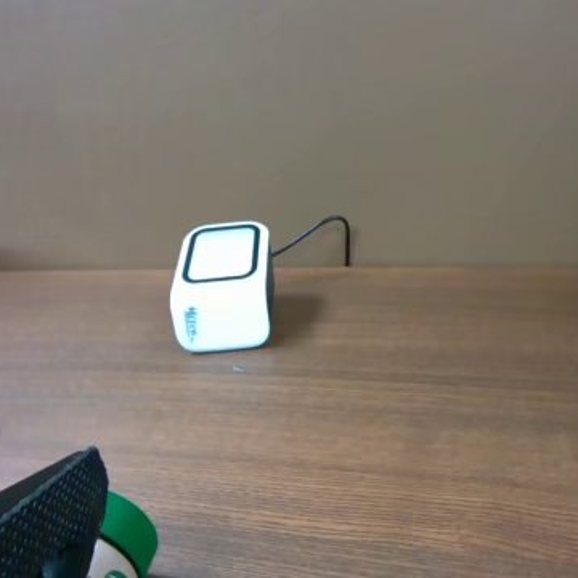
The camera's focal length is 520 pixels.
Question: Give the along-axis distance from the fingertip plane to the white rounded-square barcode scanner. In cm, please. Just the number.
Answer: 37

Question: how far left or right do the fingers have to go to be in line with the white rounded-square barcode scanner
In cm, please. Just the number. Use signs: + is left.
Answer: 13

